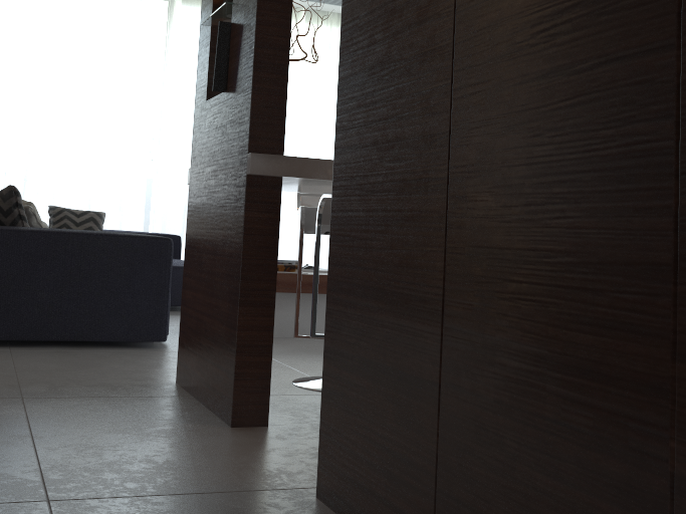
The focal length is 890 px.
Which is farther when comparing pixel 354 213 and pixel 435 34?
pixel 354 213

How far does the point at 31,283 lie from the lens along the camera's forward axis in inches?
149

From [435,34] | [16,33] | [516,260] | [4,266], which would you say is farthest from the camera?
[16,33]

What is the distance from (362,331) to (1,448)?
3.22ft

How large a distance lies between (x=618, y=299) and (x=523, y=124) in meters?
0.30

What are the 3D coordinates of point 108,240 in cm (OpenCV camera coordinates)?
(-104, -7, 391)

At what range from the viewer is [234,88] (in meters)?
2.66

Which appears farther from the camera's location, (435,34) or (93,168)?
(93,168)

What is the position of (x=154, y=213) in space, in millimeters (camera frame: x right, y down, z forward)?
(-1581, -365, 7386)

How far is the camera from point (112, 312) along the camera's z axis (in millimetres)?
3930

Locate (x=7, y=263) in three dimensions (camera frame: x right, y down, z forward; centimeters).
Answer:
(-143, 3, 375)

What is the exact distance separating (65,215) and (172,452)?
4.52m

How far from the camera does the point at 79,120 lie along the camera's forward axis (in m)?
7.03

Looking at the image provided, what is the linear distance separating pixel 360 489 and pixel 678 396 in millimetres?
847

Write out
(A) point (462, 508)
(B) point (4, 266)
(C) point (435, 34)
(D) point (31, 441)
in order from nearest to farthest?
1. (A) point (462, 508)
2. (C) point (435, 34)
3. (D) point (31, 441)
4. (B) point (4, 266)

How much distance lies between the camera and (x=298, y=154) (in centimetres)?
772

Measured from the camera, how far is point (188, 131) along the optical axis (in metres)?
7.36

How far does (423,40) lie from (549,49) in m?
0.38

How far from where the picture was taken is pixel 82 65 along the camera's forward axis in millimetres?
7015

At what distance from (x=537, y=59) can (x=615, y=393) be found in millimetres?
452

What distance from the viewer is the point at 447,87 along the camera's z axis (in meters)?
1.44

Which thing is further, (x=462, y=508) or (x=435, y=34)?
(x=435, y=34)

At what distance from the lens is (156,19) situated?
286 inches
